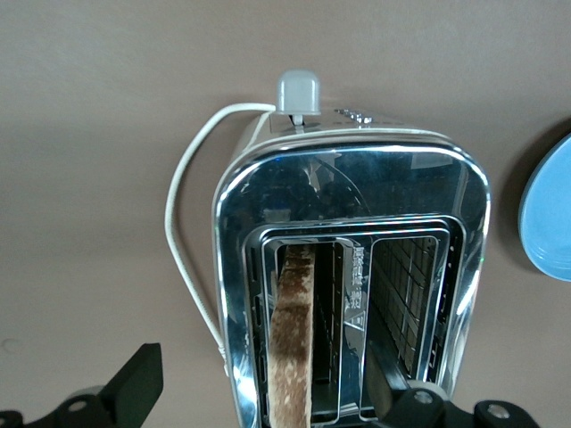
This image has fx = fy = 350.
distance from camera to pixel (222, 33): 0.306m
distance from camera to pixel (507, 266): 0.417m
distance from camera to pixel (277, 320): 0.173m
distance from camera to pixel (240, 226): 0.179m
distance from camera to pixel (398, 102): 0.338m
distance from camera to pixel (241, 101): 0.328m
